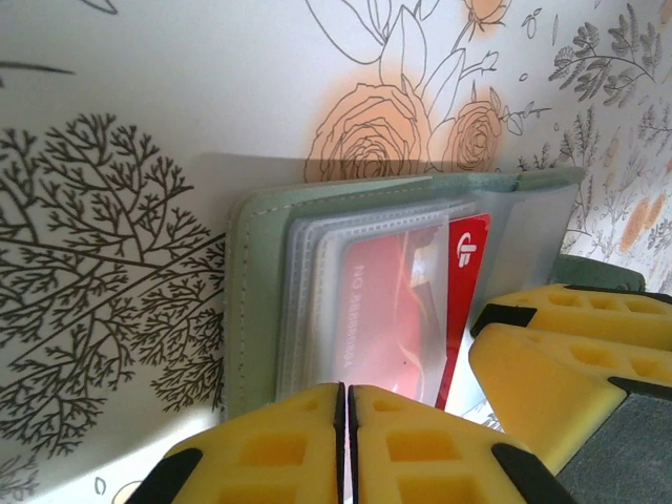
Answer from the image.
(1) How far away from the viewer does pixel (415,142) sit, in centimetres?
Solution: Around 10.5 centimetres.
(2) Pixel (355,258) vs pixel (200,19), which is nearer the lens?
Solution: Pixel (200,19), it seems.
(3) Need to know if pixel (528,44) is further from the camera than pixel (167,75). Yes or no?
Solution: Yes.
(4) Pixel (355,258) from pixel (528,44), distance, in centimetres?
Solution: approx 9.0 centimetres
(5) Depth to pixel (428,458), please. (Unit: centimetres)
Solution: About 7.0 centimetres from the camera.
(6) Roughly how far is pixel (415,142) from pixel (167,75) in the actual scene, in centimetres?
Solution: Estimated: 6.2 centimetres.
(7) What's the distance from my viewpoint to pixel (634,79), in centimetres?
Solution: About 18.3 centimetres.
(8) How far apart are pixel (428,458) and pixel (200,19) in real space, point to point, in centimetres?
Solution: 8.1 centimetres
